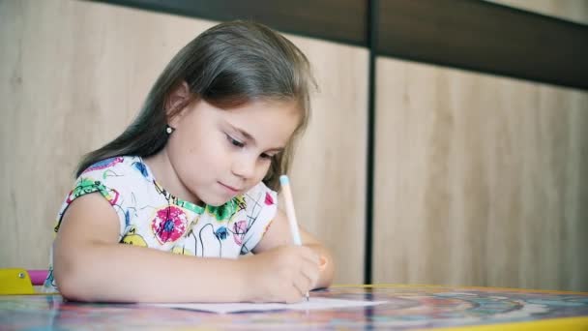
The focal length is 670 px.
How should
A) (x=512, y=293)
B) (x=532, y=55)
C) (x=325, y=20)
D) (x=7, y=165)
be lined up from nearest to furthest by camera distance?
(x=512, y=293), (x=7, y=165), (x=325, y=20), (x=532, y=55)

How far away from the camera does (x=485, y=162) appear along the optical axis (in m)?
2.70

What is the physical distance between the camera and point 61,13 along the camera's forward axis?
1.82 meters

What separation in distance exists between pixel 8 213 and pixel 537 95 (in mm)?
2117

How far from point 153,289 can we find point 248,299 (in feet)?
0.34

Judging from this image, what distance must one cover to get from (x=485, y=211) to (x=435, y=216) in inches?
10.0

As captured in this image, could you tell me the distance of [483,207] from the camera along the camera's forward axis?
2.68m

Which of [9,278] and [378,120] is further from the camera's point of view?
[378,120]

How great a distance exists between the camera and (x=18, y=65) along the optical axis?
1.76 meters

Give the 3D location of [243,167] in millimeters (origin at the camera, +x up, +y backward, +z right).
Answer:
(-3, -936, -70)

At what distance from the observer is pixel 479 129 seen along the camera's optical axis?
268 centimetres

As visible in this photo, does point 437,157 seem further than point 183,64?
Yes

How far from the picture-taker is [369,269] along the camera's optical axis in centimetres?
242

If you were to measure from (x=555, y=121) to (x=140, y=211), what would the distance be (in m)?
2.34

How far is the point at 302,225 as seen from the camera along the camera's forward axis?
225 cm

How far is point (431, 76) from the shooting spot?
2.56 meters

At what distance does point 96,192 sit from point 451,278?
1960mm

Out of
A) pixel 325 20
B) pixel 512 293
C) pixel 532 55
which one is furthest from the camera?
pixel 532 55

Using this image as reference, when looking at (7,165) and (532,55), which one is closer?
(7,165)

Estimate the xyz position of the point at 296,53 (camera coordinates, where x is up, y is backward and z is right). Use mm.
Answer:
(178, -1075, 4)

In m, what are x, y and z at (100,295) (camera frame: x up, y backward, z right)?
(-0.14, -0.70, -0.20)

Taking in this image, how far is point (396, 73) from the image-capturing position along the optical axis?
97.3 inches

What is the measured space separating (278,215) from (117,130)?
32.6 inches
